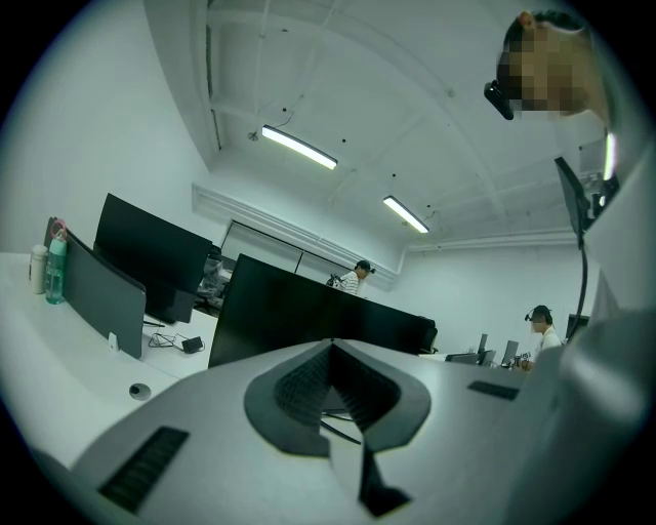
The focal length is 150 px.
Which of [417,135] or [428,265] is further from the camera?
[428,265]

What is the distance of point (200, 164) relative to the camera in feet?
6.96

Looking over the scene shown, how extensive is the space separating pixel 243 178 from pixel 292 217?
1374 mm

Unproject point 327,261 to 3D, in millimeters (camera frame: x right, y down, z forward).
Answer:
(-21, -22, 3772)

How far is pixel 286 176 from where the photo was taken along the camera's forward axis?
120.40 inches

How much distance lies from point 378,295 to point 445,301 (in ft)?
5.47

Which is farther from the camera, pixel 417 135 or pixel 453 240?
pixel 453 240

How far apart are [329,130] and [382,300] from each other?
3992mm

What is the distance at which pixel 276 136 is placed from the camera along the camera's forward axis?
1.74 m

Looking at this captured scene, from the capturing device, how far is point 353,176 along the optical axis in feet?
8.79

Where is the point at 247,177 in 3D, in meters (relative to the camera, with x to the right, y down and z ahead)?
(-1.705, -1.799, 2.810)

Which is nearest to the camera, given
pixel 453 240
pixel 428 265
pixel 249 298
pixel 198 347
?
pixel 249 298

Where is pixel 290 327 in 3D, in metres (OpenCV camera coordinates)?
(-0.077, 0.133, 0.298)

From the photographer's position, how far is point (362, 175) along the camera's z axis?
263.6cm

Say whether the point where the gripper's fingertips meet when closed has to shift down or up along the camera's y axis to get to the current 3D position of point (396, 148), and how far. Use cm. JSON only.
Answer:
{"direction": "up", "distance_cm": 180.5}

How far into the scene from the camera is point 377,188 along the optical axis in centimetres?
280.7

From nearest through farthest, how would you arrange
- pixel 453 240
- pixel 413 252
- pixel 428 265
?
pixel 453 240 → pixel 428 265 → pixel 413 252

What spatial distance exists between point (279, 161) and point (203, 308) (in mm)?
3201

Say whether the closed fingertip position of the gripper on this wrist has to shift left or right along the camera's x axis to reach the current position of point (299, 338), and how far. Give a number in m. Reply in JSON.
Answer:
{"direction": "left", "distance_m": 0.068}

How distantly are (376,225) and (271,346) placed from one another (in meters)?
3.87

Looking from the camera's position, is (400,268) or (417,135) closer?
(417,135)

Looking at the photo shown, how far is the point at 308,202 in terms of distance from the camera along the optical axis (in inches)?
126.06

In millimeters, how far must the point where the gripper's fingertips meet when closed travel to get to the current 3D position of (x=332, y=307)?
223

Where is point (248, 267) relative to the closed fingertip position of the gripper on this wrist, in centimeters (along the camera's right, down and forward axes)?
(-15.5, -4.6, 15.8)

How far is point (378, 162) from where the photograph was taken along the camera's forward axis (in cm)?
231.0

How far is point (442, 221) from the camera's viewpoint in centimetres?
299.0

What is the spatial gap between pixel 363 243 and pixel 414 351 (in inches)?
129.62
